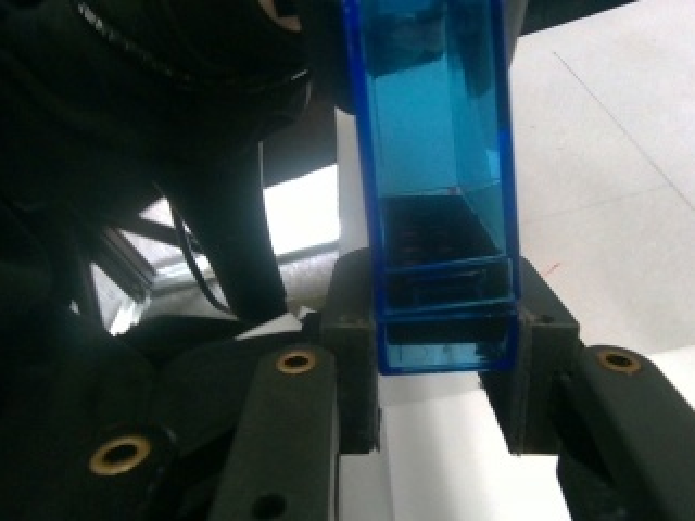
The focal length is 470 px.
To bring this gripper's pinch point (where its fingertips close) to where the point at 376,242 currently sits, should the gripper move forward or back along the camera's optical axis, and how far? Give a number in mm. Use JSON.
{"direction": "back", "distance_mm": 27}

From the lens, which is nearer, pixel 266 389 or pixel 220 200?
pixel 266 389

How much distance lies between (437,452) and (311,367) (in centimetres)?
14.6

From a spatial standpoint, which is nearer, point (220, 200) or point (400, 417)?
point (400, 417)

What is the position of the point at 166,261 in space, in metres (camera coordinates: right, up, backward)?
(-0.552, -0.004, -1.497)

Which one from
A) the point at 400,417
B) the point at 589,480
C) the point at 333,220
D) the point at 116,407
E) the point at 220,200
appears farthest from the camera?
the point at 333,220

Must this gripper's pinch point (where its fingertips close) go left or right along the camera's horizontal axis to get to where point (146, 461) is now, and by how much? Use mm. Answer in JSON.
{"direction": "left", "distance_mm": 42}

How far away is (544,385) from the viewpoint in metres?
0.075

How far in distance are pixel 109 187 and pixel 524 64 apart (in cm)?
34.7

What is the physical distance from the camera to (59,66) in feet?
0.965

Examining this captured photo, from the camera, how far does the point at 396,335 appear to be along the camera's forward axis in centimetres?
8.2

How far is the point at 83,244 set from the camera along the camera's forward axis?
127.6cm

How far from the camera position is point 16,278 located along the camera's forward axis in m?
0.288

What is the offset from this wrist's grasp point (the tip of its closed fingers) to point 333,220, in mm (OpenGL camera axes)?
(-56, 122, -1266)

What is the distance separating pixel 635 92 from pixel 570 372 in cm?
32.6

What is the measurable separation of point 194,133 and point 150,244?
48.37 inches

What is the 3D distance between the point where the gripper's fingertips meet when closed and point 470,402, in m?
0.114

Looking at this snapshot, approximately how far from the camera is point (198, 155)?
1.152 ft

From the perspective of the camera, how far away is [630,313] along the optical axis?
8.10 inches

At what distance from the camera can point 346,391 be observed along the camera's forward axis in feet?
0.258

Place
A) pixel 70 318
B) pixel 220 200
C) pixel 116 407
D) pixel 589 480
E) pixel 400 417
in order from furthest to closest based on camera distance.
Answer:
pixel 220 200, pixel 70 318, pixel 116 407, pixel 400 417, pixel 589 480

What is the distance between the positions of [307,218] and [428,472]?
1276mm

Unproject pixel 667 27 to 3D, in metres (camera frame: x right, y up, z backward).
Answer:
(0.259, 0.189, -0.359)

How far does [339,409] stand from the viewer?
0.080 meters

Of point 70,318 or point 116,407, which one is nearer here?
point 116,407

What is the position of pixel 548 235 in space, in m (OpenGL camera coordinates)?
(0.112, 0.014, -0.254)

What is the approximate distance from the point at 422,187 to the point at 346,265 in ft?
0.108
